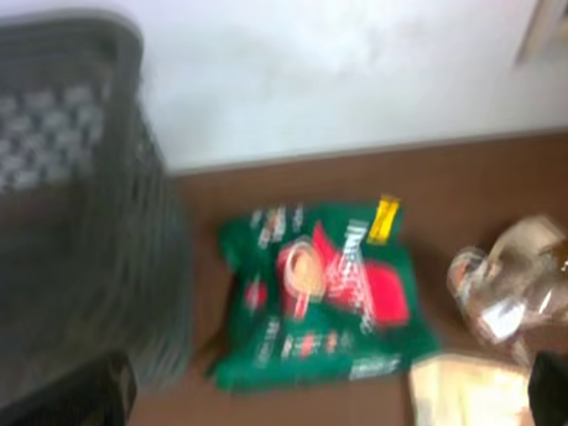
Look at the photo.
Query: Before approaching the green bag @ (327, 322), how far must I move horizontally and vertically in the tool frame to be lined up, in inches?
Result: 0.3 left, 6.9 down
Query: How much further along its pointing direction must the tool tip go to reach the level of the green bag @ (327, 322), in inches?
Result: 9.3
